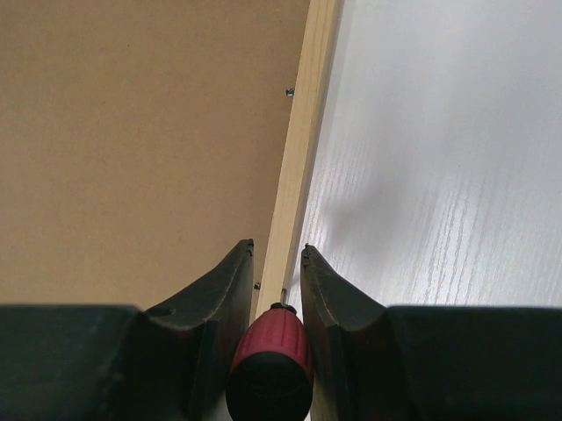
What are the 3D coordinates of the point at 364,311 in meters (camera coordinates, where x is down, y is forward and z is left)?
(0.023, 0.077, -0.018)

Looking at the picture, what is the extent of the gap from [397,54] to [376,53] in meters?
0.01

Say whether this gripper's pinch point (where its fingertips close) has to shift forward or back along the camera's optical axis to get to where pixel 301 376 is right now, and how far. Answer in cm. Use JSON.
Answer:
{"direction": "back", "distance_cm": 6.8}

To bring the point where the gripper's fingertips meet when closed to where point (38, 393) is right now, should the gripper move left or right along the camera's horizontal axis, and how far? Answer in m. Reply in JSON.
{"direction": "left", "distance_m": 0.018}

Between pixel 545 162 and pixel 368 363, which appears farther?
pixel 545 162

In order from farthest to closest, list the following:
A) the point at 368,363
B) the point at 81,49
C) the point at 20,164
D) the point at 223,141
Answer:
the point at 20,164 > the point at 81,49 > the point at 223,141 > the point at 368,363

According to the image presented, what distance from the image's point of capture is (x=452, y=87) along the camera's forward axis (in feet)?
0.64

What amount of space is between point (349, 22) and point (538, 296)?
19.4 centimetres

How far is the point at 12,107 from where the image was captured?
0.29 meters

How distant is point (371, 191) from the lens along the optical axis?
0.21m

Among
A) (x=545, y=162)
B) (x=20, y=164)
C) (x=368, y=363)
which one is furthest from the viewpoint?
(x=20, y=164)

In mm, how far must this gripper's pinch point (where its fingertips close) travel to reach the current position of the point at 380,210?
92

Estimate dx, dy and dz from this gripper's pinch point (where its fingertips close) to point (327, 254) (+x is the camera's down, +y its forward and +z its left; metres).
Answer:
(0.011, 0.076, -0.033)

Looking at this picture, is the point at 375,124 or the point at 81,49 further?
the point at 81,49

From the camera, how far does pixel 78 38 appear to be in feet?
0.87

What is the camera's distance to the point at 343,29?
210 millimetres

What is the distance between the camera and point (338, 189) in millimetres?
219

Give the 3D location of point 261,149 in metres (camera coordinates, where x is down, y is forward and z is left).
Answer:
(-0.041, 0.233, 0.014)

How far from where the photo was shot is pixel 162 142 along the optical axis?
0.839ft

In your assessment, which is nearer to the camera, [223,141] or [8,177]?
[223,141]

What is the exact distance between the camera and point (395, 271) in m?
0.21

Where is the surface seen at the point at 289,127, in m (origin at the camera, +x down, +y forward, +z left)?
(-0.052, 0.217, -0.004)

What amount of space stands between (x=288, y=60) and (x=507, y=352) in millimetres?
221

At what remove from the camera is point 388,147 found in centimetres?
20.9

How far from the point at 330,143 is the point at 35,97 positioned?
0.25m

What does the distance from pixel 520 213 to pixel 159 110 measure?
245 mm

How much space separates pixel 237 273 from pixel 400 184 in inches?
5.42
